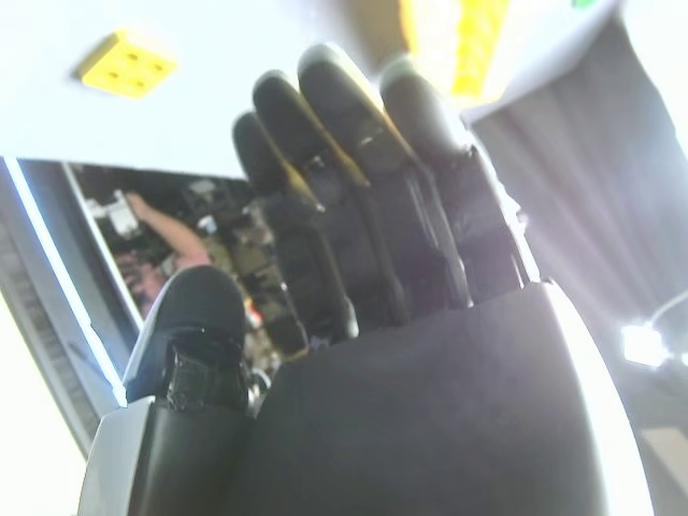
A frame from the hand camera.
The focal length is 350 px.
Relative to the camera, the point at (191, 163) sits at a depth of 33 centimetres.
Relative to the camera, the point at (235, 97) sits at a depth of 28 centimetres.
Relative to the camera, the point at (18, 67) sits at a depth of 17 centimetres.
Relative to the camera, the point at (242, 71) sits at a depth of 26 centimetres.
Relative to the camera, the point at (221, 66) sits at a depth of 24 centimetres.
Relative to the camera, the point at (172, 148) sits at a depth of 30 centimetres.
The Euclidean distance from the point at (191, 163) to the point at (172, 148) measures 3 centimetres.
